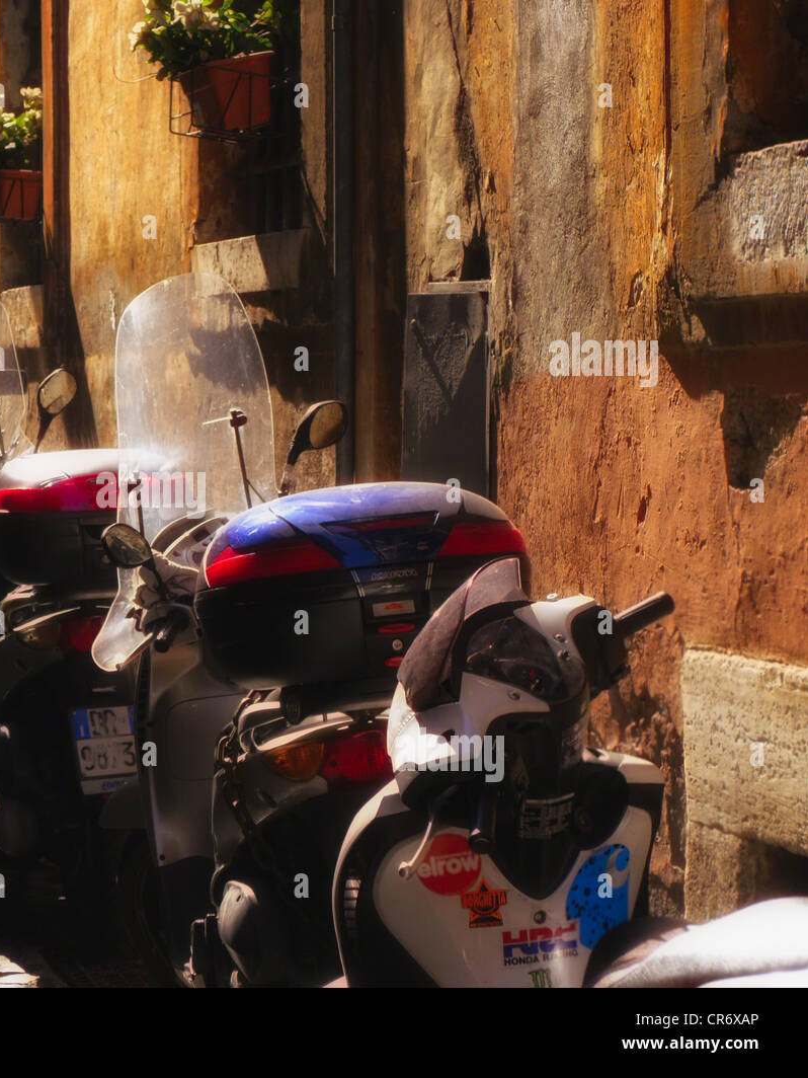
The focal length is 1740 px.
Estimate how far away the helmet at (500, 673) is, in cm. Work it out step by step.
Edge pixels: (498, 559), (497, 781)
True size: about 29.5 cm
Apparent size = sqrt((498 - 497)^2 + (781 - 559)^2) = 222 px
Depth = focal length * true size / apparent size = 1740 * 29.5 / 222 = 231.2 cm
